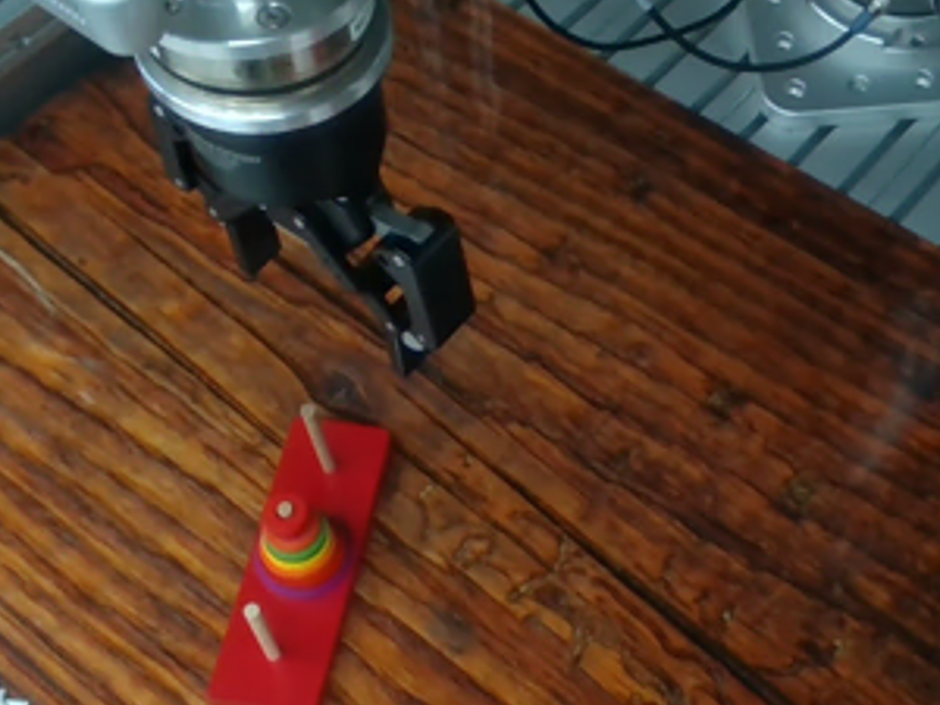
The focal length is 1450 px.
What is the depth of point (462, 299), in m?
0.58
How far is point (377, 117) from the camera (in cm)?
53.3
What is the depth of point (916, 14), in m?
0.99
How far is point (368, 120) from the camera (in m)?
0.53
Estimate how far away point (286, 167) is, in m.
0.51
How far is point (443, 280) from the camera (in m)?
0.56
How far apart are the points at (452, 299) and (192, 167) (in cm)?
13.0
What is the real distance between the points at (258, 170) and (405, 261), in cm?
6.2
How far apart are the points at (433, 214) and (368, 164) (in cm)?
3.0
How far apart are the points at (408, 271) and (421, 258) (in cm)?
0.7
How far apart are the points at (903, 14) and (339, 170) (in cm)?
58.5
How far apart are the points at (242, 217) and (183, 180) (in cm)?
2.9
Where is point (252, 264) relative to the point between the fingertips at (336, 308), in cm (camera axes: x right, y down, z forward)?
-3.9, -2.0, 0.5
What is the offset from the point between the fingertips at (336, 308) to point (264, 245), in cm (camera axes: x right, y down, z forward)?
-3.4, -2.9, 0.5
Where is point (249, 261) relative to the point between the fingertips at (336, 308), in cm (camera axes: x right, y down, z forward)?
-4.0, -2.1, 0.2
